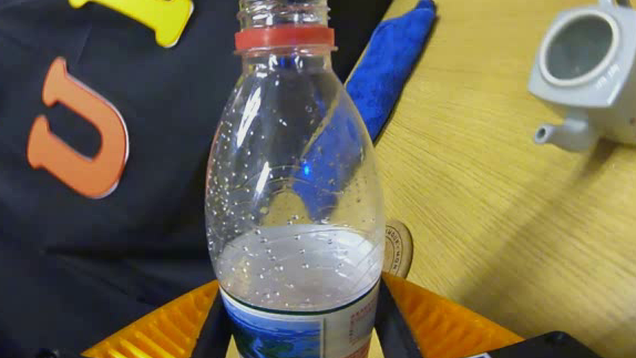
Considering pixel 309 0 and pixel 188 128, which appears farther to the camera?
pixel 188 128

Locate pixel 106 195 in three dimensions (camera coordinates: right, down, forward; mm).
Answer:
(-449, 56, 656)

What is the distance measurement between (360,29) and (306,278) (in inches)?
23.04

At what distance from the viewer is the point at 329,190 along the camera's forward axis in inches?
3.72

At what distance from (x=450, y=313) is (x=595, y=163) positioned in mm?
121

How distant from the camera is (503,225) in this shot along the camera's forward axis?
0.618 ft

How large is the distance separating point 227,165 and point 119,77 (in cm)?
61.5

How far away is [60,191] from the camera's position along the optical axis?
0.64 metres

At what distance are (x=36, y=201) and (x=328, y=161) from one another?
873mm

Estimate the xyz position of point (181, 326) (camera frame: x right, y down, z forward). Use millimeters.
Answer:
(-43, 56, 99)

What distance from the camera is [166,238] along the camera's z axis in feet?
2.35

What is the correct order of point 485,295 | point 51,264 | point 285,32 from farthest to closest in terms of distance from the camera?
point 51,264 → point 485,295 → point 285,32

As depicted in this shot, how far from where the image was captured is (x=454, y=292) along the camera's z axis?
199mm

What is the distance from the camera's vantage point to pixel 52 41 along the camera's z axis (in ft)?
1.68

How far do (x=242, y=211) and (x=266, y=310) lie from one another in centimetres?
3.6

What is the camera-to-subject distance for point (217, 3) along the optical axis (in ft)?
1.68

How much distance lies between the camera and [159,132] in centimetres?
61.0

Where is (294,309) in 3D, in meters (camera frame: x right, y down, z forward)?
(-0.007, 0.044, 0.097)

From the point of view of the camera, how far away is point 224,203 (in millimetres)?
97

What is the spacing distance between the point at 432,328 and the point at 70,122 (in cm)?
75.9

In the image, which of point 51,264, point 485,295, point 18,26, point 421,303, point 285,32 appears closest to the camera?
point 285,32

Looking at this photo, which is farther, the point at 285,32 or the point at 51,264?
the point at 51,264
